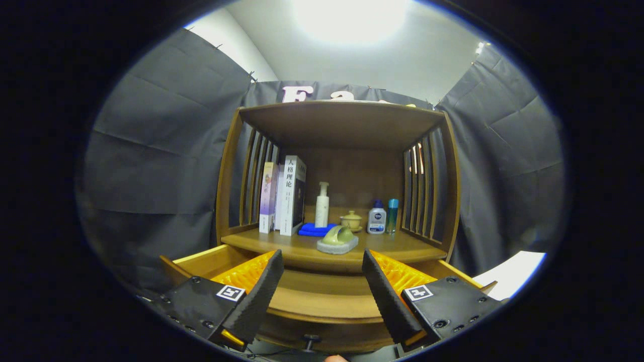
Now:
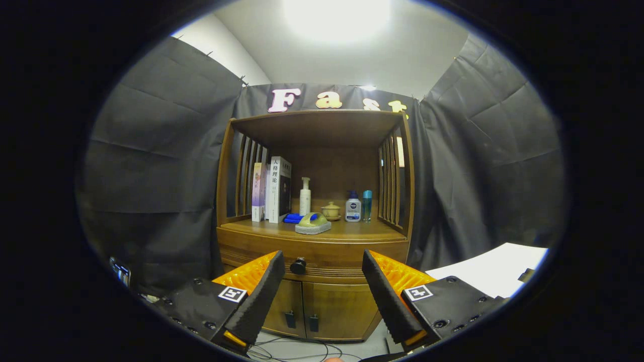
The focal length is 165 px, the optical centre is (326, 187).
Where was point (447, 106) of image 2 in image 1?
[464, 111]
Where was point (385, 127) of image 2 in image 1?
[418, 127]
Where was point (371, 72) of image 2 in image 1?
[384, 75]
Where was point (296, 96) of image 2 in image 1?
[308, 94]
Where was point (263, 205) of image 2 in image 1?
[273, 214]
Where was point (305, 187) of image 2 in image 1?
[322, 193]
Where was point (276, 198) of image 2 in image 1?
[290, 206]
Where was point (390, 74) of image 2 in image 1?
[402, 77]
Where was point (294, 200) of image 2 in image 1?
[307, 208]
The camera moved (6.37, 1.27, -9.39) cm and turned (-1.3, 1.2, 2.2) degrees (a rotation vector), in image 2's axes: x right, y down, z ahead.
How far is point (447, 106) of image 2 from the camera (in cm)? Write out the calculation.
Same point in image 1: (464, 111)
Lens distortion: too large to triangulate
Estimated depth ≈ 93.4 cm
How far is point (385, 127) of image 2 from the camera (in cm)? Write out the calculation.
Same point in image 1: (418, 127)
Lens distortion: too large to triangulate
Estimated depth ≈ 50.3 cm
